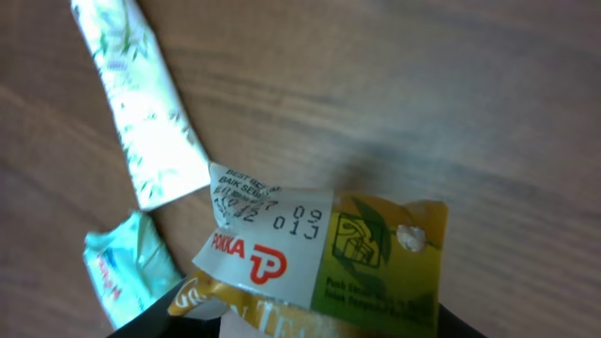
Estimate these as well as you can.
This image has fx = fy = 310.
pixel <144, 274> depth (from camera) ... 0.243 m.
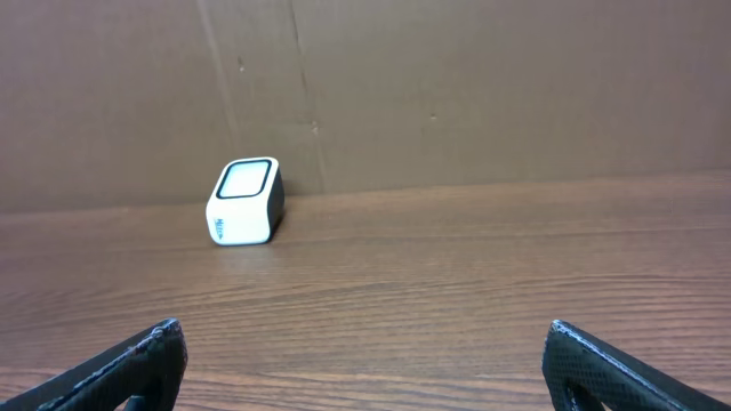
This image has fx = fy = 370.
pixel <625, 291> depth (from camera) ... 0.344 m.
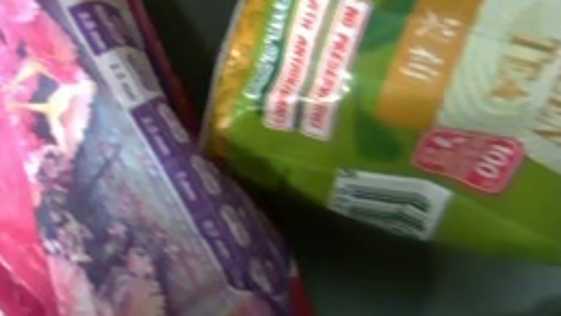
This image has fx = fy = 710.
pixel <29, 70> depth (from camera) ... 0.109 m.
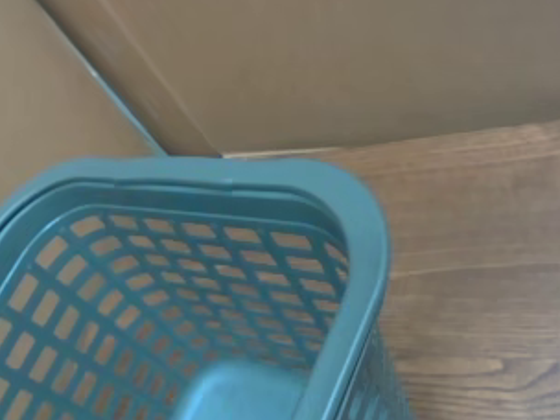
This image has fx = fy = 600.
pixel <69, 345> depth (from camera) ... 0.452 m.
